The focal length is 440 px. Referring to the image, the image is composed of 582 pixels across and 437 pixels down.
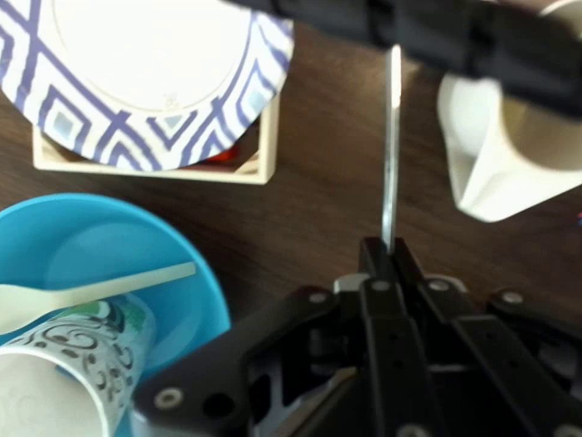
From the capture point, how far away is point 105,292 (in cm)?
30.6

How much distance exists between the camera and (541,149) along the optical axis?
0.258m

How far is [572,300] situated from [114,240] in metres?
0.338

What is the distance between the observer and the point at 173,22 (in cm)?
24.2

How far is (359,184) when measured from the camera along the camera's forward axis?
0.314 meters

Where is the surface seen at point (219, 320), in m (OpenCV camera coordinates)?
(-0.050, 0.071, 0.312)

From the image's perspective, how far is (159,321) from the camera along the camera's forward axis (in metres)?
0.339

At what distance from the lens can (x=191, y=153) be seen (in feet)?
0.801

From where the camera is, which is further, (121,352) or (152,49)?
(121,352)

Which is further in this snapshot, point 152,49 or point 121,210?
point 121,210

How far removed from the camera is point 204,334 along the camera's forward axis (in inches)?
13.00

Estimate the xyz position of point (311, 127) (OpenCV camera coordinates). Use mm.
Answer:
(14, -63, 307)

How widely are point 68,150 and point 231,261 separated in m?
0.132

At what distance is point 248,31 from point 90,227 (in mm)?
184

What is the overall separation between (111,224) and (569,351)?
0.953ft

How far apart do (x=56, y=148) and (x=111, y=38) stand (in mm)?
69

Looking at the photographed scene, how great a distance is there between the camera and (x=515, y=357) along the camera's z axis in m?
0.089

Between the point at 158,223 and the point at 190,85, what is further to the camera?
the point at 158,223

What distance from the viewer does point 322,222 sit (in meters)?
0.321

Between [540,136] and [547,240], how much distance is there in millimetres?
88

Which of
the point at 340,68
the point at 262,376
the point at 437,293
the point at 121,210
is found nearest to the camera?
the point at 262,376

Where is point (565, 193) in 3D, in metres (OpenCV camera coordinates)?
(0.193, -0.017, 0.309)

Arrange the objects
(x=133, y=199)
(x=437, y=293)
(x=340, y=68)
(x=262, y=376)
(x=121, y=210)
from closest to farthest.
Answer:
(x=262, y=376)
(x=437, y=293)
(x=121, y=210)
(x=340, y=68)
(x=133, y=199)
